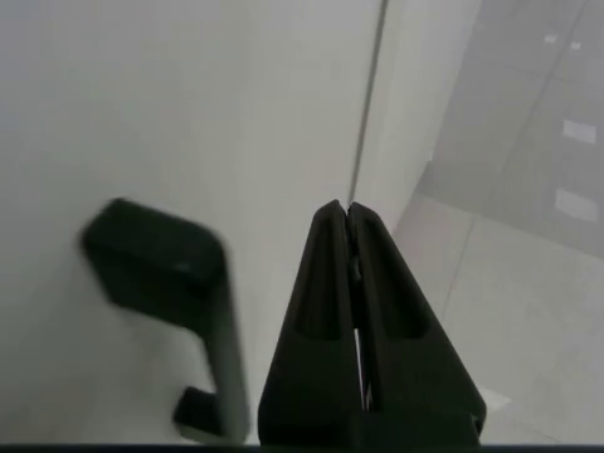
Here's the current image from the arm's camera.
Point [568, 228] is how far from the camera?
It's 0.956 m away.
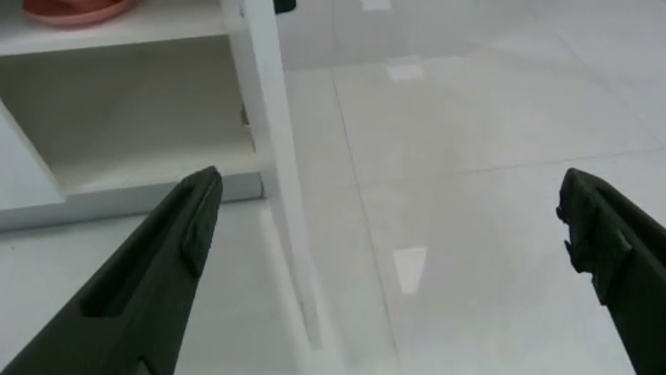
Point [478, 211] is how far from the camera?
It's 0.902 m away.
